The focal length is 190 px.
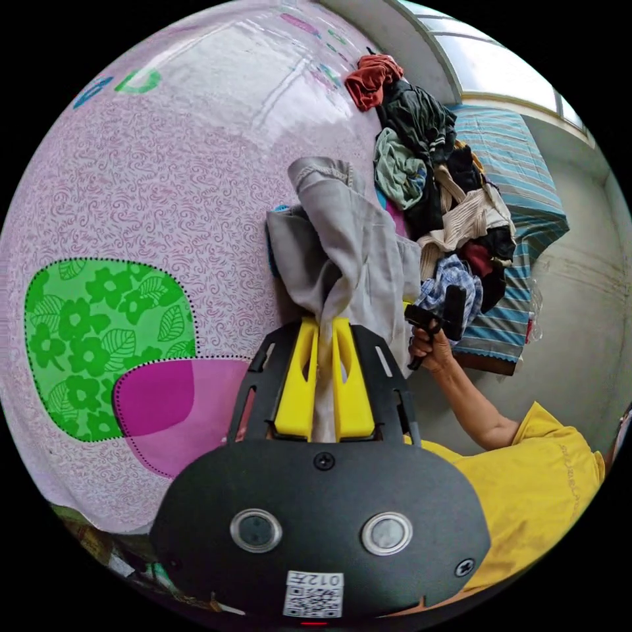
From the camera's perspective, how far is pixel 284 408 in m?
0.068

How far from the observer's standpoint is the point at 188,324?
108mm

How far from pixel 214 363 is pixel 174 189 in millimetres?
128

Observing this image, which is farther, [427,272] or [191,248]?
[427,272]

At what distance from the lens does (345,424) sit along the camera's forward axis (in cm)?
6.2

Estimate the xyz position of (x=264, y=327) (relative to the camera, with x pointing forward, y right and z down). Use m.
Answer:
(0.154, -0.045, 0.006)

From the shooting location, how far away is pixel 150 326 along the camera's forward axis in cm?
8.9

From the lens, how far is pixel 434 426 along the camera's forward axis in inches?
48.55

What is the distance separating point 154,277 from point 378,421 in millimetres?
144

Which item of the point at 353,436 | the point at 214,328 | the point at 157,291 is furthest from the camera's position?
the point at 214,328

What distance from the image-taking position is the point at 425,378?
1.298 m

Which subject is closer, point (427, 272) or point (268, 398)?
point (268, 398)

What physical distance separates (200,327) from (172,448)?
0.106m

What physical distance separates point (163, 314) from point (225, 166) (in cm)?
11.8

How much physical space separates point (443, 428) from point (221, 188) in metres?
1.857

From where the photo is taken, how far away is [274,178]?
13.6 cm

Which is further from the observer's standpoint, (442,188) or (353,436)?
(442,188)

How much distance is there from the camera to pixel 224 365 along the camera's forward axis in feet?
0.424

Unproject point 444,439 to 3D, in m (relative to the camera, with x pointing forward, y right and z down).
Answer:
(1.157, 1.082, 1.007)

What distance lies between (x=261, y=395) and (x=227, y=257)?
0.101 m

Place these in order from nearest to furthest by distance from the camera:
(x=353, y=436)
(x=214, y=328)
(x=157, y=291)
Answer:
(x=353, y=436) < (x=157, y=291) < (x=214, y=328)

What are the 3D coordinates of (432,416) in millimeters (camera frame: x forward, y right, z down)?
(1251, 964, 798)

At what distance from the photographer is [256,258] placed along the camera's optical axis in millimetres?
139
